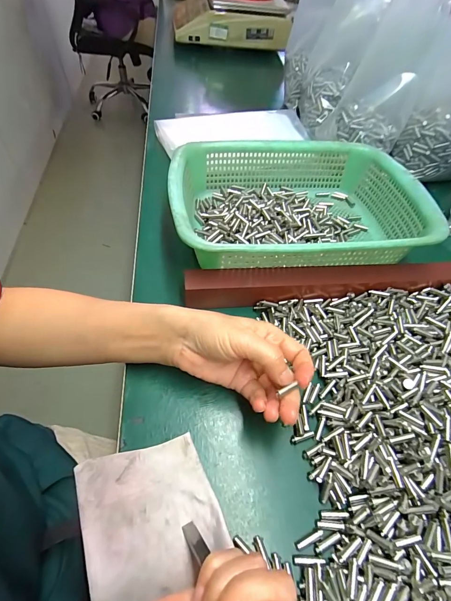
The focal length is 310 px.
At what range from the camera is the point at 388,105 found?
0.489m

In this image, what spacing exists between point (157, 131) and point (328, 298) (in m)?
0.419

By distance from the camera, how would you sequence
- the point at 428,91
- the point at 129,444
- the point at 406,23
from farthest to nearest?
the point at 428,91 → the point at 406,23 → the point at 129,444

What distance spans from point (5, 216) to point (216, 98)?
3.948 feet

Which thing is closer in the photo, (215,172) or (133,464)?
(133,464)

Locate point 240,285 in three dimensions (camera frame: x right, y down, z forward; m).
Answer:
(0.015, -0.015, 0.316)

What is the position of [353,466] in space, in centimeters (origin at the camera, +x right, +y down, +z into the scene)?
(10.0, 12.9, 24.4)

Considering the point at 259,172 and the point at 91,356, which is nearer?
the point at 91,356

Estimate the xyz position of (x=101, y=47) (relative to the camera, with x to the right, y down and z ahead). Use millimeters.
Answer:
(-746, -1528, 1833)

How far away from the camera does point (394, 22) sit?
1.306 ft

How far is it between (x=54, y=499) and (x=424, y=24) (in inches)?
28.29

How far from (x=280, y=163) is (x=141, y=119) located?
7.469 feet

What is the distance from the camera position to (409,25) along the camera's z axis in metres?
0.395

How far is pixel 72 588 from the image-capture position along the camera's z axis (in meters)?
0.276

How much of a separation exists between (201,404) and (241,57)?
3.306 feet

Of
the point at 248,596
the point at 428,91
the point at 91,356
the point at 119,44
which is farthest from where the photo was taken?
the point at 119,44

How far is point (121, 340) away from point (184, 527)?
0.147 meters

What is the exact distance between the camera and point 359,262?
1.127 ft

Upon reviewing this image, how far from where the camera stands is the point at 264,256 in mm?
320

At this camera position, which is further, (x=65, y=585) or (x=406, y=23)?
(x=406, y=23)

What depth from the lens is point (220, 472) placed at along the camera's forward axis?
24.9 cm

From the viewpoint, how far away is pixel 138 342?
0.884 ft

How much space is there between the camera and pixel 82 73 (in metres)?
2.008
